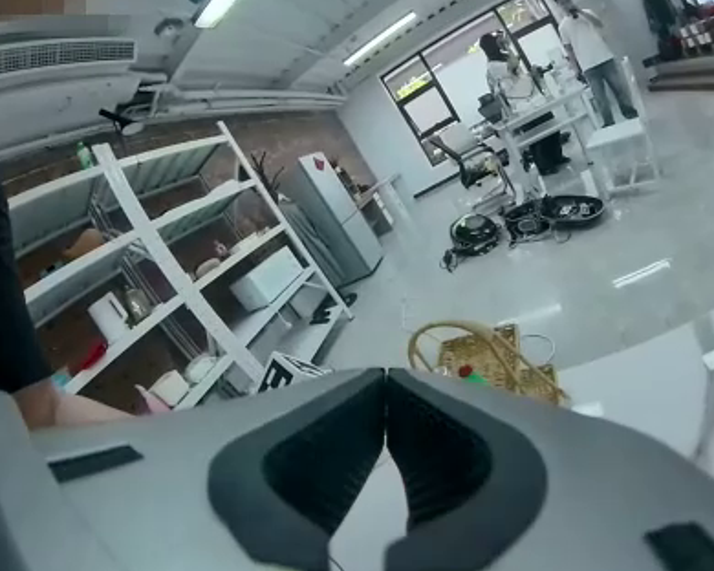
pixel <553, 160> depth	2.3 m
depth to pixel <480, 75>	3.4 m
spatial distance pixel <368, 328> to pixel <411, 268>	0.8 m
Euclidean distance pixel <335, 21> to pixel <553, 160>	3.0 m
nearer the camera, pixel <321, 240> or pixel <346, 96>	pixel <321, 240>
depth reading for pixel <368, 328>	2.2 m
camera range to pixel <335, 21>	2.4 m
